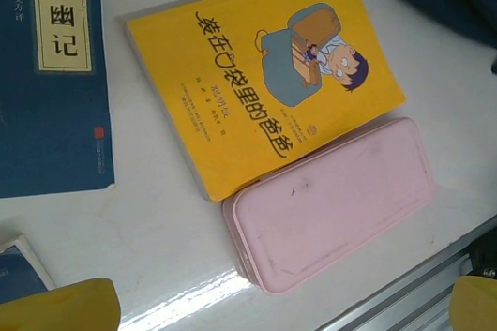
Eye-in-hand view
Which way should I jog the tool to line it up with the pink case at (x=330, y=205), left or right? Use a full sentence.
To center on the pink case at (x=330, y=205), the arm must translate right.

By how much should the gripper move forward to bring its tips level with the pink case at (x=330, y=205)? Use a full sentence.
In the gripper's forward direction, the gap from the tips to the pink case at (x=330, y=205) measures 18.9 cm.

